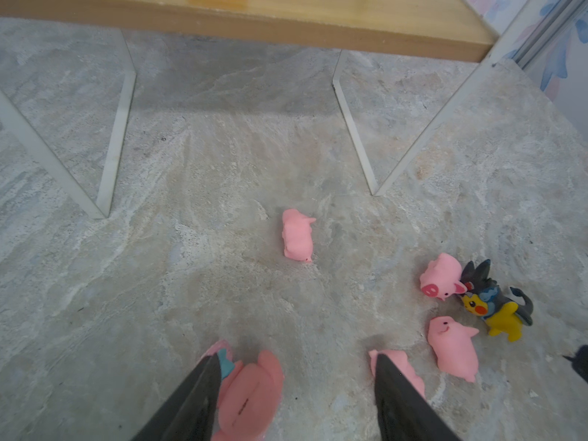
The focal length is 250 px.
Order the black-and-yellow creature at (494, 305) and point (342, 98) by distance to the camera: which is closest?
The black-and-yellow creature at (494, 305)
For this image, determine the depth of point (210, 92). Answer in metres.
Around 0.326 metres
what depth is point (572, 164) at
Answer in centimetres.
Around 39.5 centimetres
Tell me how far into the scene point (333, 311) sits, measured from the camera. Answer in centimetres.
Around 22.2 centimetres
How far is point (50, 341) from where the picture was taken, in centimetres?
Around 17.8 centimetres
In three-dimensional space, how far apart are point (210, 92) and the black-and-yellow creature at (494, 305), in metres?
Around 0.382 metres
